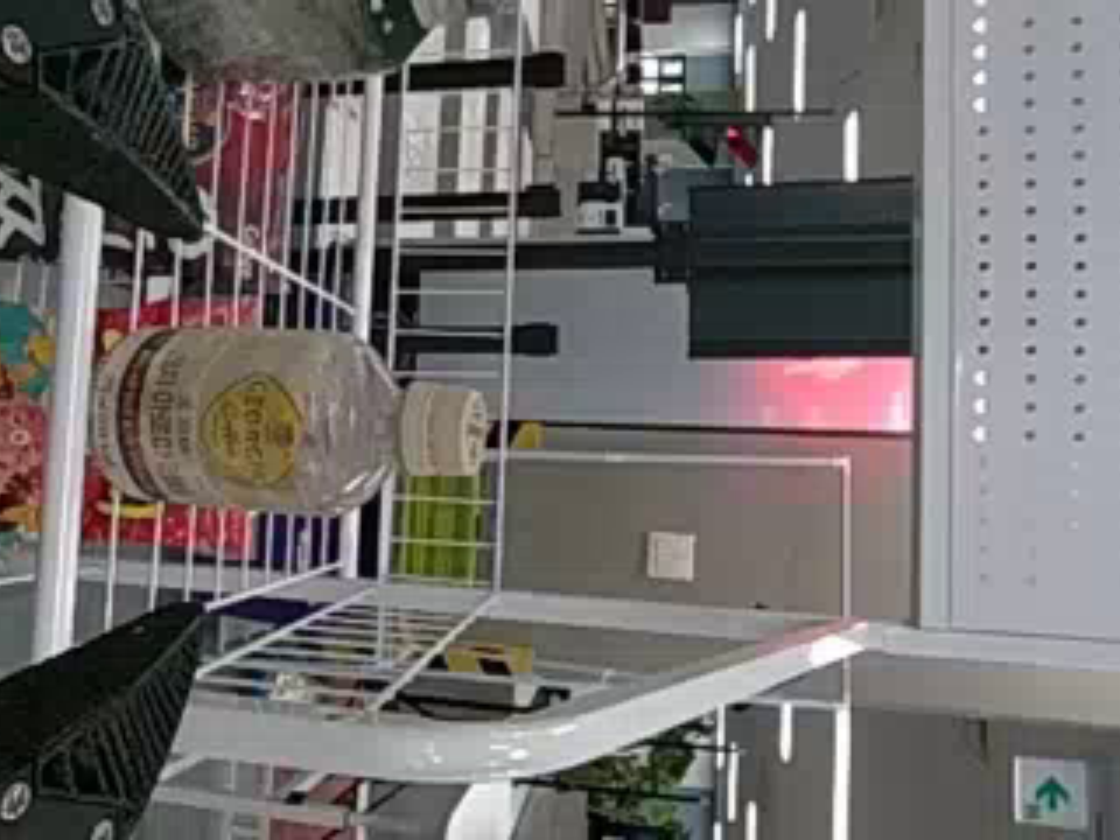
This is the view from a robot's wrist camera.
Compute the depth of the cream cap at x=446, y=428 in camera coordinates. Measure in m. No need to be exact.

0.24

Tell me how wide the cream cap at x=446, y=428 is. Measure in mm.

29

